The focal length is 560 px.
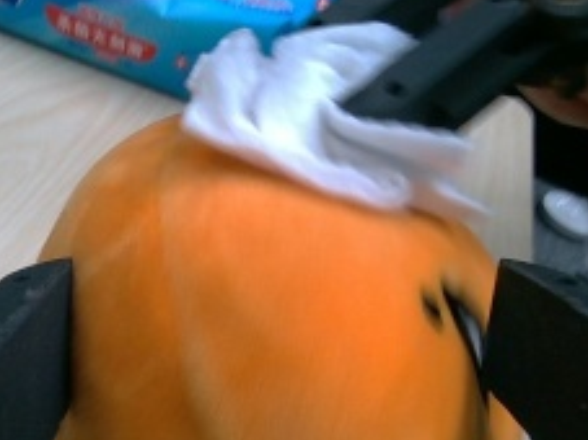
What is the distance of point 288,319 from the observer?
88 mm

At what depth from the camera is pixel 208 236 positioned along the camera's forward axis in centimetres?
9.1

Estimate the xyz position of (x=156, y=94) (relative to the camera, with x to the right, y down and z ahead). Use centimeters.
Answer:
(-7.5, -6.8, 30.3)

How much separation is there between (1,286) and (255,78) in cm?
5.8

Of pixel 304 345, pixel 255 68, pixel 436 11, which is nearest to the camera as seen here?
pixel 304 345

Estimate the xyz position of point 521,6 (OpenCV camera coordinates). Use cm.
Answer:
(4.0, -3.8, 10.8)

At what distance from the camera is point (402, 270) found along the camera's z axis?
100 millimetres

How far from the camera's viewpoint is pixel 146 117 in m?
0.284

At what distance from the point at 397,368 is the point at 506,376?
17mm

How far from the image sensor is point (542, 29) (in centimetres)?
11.1

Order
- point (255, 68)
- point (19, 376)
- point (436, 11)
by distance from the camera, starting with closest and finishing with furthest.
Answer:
point (19, 376), point (255, 68), point (436, 11)

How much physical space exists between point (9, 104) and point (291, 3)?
0.148m

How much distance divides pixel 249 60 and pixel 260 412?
64mm

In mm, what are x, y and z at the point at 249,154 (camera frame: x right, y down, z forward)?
(-8, -11, 97)

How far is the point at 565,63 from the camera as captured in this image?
0.385 feet

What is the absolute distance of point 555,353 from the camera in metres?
0.083

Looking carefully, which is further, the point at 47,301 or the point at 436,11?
the point at 436,11

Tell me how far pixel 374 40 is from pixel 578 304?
5.8 cm

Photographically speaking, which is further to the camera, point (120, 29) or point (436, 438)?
point (120, 29)

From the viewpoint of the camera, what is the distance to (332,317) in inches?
3.55

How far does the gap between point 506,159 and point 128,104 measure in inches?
9.22

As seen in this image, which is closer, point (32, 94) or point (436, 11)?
point (436, 11)

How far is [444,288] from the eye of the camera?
3.73 inches
